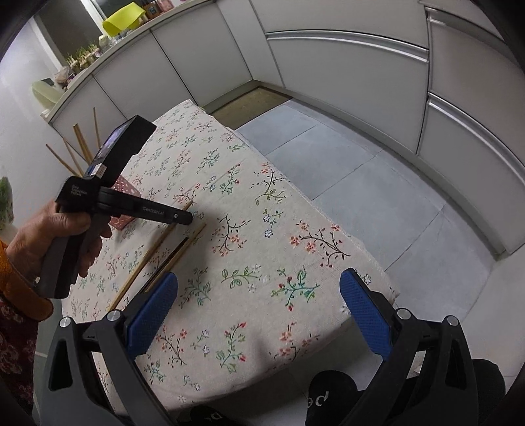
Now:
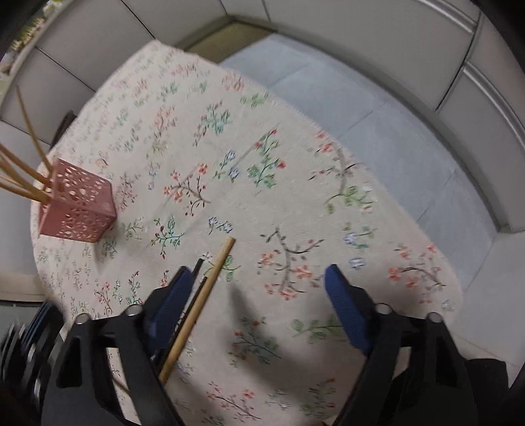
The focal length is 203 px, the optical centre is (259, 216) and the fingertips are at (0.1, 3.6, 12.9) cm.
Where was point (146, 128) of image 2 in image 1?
[171, 162]
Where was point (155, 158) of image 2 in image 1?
[173, 180]
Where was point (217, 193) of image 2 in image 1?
[201, 198]
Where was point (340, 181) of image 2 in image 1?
[267, 187]
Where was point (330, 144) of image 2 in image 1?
[268, 169]
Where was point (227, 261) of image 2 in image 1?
[198, 235]
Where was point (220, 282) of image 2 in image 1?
[190, 247]
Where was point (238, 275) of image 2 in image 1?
[200, 241]
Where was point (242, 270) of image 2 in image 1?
[202, 238]
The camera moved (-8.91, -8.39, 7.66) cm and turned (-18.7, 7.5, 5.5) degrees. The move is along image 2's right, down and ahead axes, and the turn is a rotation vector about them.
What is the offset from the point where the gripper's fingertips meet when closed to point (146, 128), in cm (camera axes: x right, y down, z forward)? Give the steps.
Same point in image 1: (171, 162)
Lens distortion: too large to triangulate
Depth by eye ≈ 22.5 cm
Right of the camera ≈ -15.3 cm
Down from the camera ≈ -11.9 cm
From the fingertips = (right, down, depth) - fingertips = (-15.3, -11.9, 22.5) - (0.1, 3.6, 12.9) = (-15.4, -15.5, 9.6) cm
Is that point where the fingertips would close? no
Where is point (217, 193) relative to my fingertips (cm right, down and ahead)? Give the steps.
Same point in image 1: (201, 198)
Lens distortion: small
With the camera's turn undone = (201, 198) rotated by (18.7, -7.5, -5.5) degrees = (159, 132)
Parallax in y = 132 - 193 = -61 px
Pixels from centre = 132 - 216 = -84 px
Depth = (focal length × move down - pixels from centre × move ahead) / parallax = (203 × (-8.39) - (-84) × 7.66) / (-61) = (-1703.17 - (-643.44)) / (-61) = -1059.73 / (-61) = 17.4 cm
Right of the camera = (x - centre x) × depth / focal length = (217 - 259) × 17.4 / 203 = -3.6 cm
Down from the camera = (y - centre y) × depth / focal length = (193 - 216) × 17.4 / 203 = -2.0 cm
From the fingertips = (right, down, depth) - fingertips = (-3.6, -2.0, 17.4) - (0.1, 3.6, 12.9) = (-3.7, -5.6, 4.5) cm
Is that point where the fingertips would close? no
